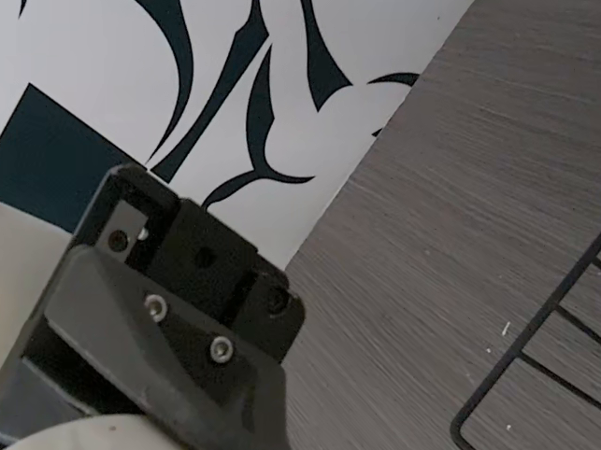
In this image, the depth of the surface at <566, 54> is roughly 0.53 m.
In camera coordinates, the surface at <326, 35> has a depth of 0.64 m.
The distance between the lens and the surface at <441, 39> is 0.70 m.
